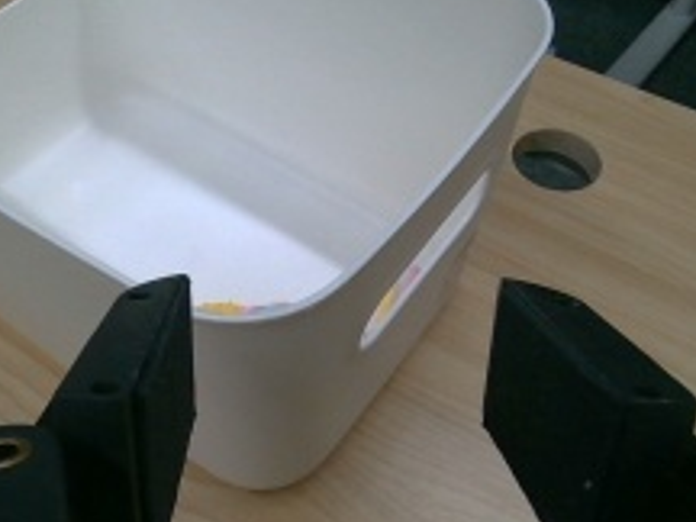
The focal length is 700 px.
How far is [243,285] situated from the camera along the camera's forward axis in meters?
0.348

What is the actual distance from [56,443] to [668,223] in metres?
0.378

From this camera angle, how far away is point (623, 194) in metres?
0.399

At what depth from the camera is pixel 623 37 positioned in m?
1.533

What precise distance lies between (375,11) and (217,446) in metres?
0.188

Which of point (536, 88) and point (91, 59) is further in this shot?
point (536, 88)

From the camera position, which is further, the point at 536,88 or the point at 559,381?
the point at 536,88

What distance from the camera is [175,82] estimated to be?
40.6 centimetres

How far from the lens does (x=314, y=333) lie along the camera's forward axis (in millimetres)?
183

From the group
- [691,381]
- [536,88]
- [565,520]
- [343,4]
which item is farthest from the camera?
[536,88]

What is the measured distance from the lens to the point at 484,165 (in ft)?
0.796

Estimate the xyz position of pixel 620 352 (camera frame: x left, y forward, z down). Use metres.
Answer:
(-0.032, 0.085, 0.011)

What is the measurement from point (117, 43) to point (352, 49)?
0.155 m

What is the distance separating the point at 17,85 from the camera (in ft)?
1.194

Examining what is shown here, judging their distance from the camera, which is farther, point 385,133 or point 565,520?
point 385,133

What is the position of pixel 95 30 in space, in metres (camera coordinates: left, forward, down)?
(0.141, 0.387, -0.128)

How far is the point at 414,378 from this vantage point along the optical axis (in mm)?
323

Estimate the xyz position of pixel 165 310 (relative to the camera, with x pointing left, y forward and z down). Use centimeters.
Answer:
(2.5, 9.3, 0.7)

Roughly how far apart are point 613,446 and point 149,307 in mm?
59

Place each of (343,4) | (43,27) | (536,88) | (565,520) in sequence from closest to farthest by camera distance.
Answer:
(565,520) < (343,4) < (43,27) < (536,88)

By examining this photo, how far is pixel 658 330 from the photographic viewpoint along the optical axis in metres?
0.346

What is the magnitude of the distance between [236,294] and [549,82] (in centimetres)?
24.5

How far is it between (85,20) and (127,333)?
1.142ft
